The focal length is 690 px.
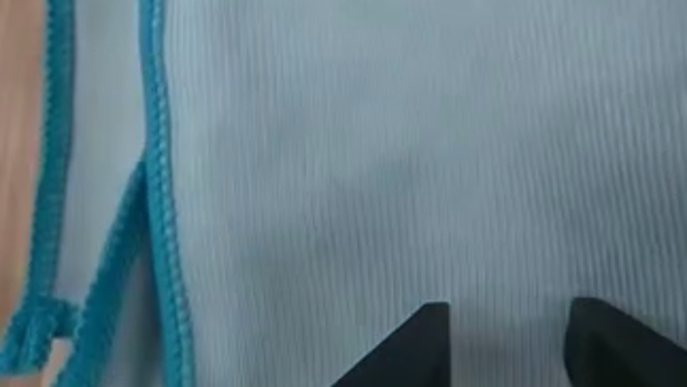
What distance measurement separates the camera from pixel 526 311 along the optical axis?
0.343 feet

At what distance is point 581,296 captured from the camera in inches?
4.02

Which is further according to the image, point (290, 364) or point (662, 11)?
point (290, 364)

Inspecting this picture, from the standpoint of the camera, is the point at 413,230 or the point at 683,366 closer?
the point at 683,366

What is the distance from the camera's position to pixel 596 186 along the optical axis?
0.327 ft

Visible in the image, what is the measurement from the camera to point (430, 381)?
0.08m

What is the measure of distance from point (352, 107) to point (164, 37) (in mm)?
40

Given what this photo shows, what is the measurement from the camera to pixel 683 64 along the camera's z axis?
0.309 feet

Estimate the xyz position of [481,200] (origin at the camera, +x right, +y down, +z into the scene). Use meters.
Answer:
(0.022, 0.001, 0.108)

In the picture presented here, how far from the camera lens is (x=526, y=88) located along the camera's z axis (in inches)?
4.13

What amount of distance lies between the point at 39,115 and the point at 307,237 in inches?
2.63

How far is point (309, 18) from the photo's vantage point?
0.406 feet

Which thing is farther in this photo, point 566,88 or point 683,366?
point 566,88

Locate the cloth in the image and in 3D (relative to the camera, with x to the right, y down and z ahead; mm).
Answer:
[611,75], at (40, -18, 99)

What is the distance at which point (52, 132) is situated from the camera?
0.15 metres

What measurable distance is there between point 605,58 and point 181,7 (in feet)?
0.25

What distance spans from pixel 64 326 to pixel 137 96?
49 millimetres

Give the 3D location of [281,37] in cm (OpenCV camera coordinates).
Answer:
(-1.0, -2.8, 12.5)
